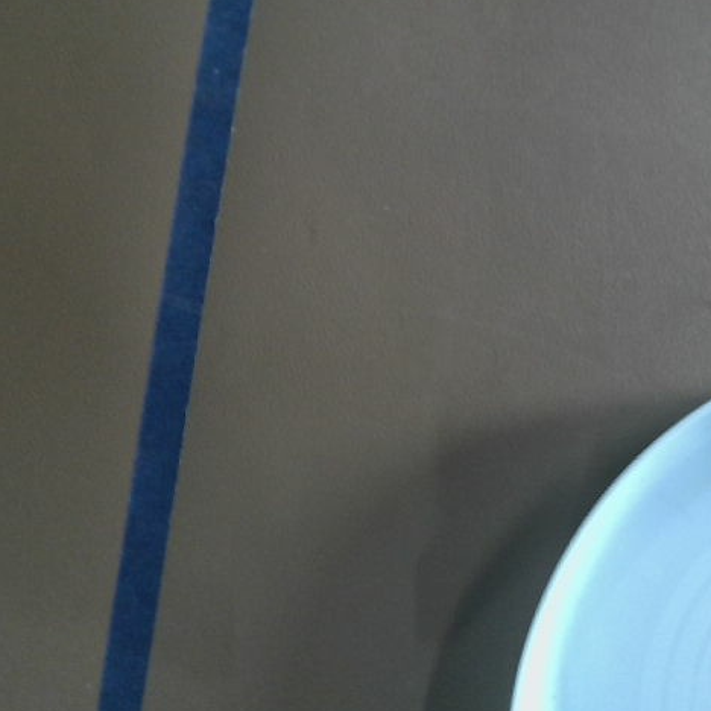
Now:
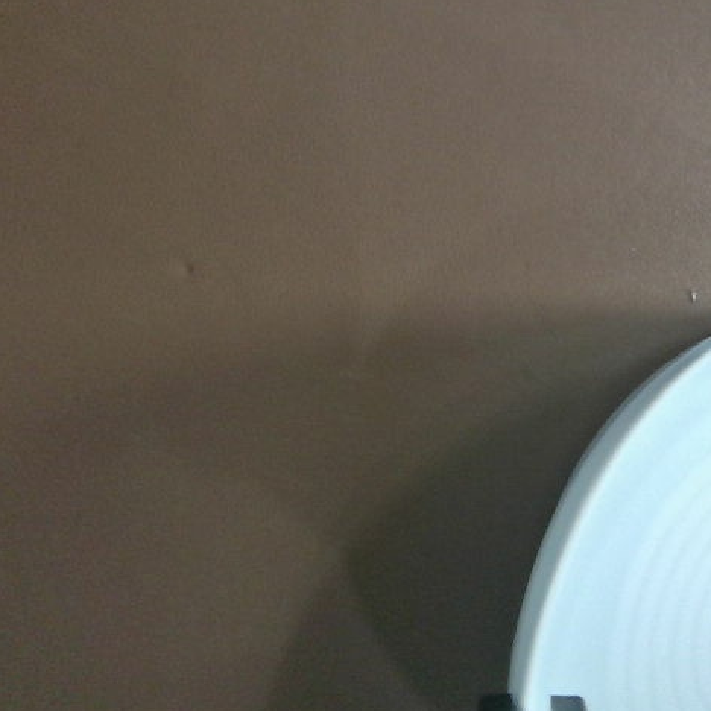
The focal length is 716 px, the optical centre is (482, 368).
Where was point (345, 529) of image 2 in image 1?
out of view
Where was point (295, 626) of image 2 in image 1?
out of view
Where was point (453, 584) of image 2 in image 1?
out of view
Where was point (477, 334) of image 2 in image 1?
out of view
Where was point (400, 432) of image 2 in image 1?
out of view
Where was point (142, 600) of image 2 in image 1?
out of view
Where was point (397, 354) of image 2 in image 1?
out of view
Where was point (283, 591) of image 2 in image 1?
out of view
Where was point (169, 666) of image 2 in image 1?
out of view
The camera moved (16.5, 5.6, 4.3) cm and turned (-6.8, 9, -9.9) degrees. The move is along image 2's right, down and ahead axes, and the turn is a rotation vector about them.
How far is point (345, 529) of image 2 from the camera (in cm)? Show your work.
In image 1: out of view, so can't triangulate
Depth by eye ≈ 19.5 cm
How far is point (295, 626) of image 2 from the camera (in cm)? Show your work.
In image 1: out of view, so can't triangulate
Depth by eye ≈ 19.5 cm
